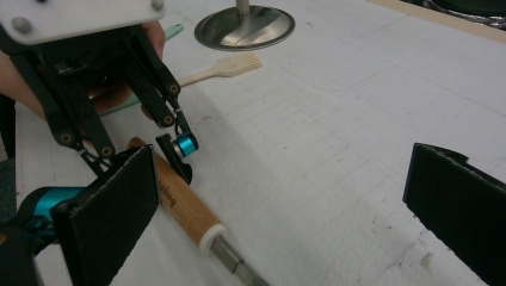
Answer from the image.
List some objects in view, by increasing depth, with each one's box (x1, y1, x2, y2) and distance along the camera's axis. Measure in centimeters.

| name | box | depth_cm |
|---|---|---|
| wooden pastry brush | [178, 52, 261, 86] | 29.5 |
| round metal stand base | [195, 6, 295, 50] | 36.6 |

